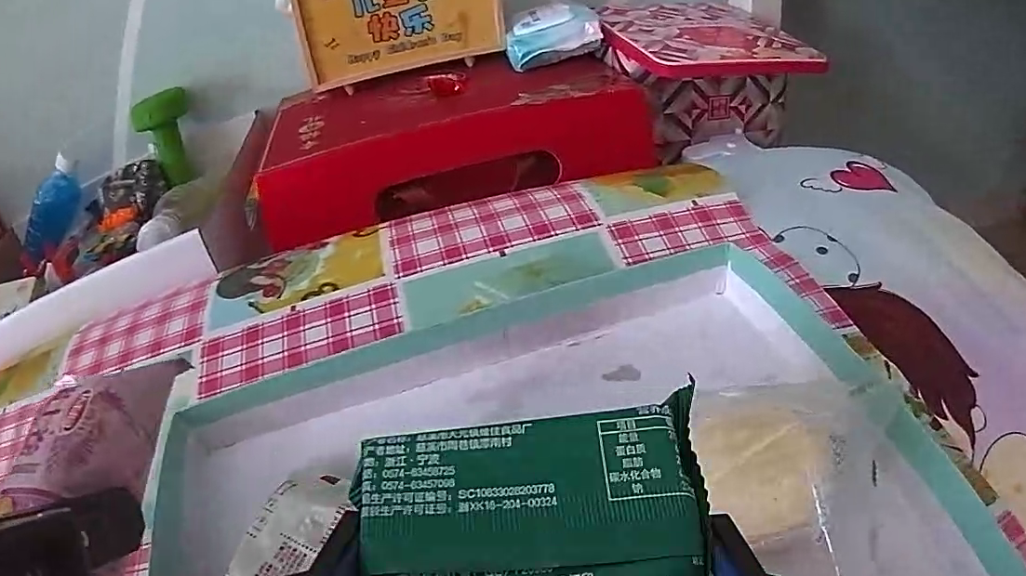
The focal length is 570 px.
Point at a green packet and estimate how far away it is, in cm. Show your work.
Location: (543, 525)
Edge pixels: (360, 541), (706, 498)
Size in the image = √((706 - 360)² + (541 - 498)²) = 349 px
True size ≈ 6.8 cm
Distance from the camera = focal length · true size / size in the image = 570 · 6.8 / 349 = 11.1 cm
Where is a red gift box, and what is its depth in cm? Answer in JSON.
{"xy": [414, 143], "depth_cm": 41.7}
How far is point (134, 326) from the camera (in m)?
0.316
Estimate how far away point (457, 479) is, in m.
0.111
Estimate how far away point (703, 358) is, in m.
0.258
